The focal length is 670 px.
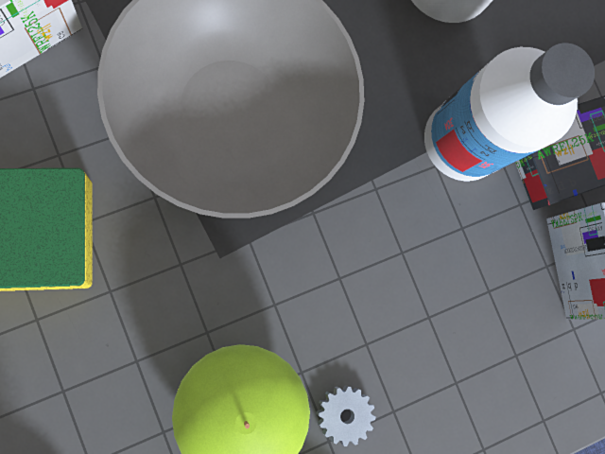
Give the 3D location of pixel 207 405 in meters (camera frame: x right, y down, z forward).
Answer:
(-0.053, 0.099, 0.370)

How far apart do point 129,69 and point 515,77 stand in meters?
0.24

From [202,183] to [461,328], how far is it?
0.21 m

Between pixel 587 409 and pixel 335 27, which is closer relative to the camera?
pixel 335 27

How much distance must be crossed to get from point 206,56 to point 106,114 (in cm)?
9.4

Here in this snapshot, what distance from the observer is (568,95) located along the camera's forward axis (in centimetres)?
35.3

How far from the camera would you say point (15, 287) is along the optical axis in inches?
15.59

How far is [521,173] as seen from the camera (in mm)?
491

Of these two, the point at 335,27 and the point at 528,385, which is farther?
the point at 528,385

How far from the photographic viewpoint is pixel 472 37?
0.50 m

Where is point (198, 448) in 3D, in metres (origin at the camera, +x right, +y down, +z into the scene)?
(-0.058, 0.123, 0.371)

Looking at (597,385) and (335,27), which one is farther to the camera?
(597,385)

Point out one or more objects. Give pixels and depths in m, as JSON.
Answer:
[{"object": "bottle", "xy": [508, 110], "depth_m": 0.380}, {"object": "box", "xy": [579, 157], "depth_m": 0.476}, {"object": "gear", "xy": [356, 418], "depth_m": 0.442}, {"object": "bowl", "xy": [231, 100], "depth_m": 0.464}]

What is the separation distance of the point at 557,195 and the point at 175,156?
26.5cm

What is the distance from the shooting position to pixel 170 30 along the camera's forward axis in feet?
1.47

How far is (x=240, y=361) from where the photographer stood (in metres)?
0.38

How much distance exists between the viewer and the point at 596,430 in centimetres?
47.7

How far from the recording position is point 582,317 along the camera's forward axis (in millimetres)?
464
